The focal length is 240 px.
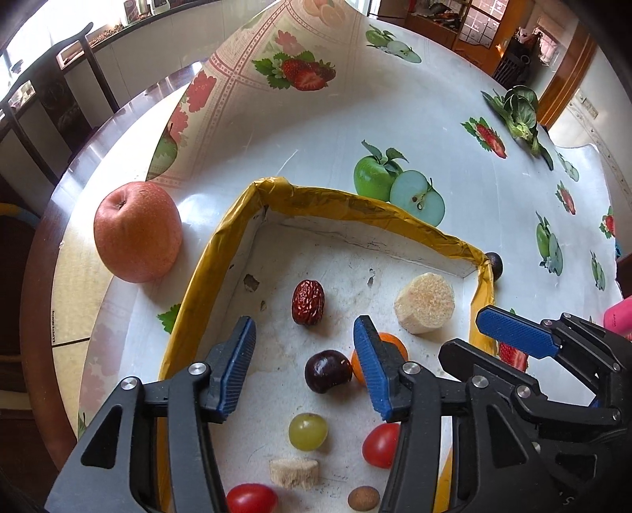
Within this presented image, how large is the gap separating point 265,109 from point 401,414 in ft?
0.831

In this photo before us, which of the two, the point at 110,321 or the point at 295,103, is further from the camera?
the point at 295,103

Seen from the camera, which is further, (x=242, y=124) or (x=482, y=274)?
(x=242, y=124)

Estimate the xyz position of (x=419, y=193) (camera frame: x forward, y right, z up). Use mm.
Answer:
(199, 104, 59)

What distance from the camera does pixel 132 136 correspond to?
27.8 cm

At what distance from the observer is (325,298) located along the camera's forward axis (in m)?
0.165

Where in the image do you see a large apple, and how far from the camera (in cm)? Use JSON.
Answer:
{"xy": [137, 232], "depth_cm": 12.3}

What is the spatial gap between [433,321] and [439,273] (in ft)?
0.185

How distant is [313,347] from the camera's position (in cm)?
15.2

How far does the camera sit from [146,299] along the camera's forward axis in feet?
0.522

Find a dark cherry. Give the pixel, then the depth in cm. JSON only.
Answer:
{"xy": [327, 371], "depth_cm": 12.8}

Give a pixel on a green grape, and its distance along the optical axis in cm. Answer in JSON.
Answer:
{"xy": [307, 431], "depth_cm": 11.5}

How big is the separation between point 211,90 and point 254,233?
0.496 ft

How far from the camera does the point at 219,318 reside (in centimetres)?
14.7

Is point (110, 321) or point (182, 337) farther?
point (110, 321)

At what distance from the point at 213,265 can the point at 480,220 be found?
24.1 cm

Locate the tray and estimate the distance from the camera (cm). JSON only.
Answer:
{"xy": [221, 253], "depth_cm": 13.0}

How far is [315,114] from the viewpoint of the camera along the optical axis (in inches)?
8.24

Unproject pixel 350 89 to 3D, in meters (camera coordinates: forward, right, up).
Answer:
(0.217, 0.051, 0.186)

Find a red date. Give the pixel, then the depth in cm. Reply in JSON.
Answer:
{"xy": [308, 303], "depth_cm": 14.8}

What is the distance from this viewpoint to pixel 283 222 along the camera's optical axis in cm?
17.5

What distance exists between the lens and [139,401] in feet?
0.186
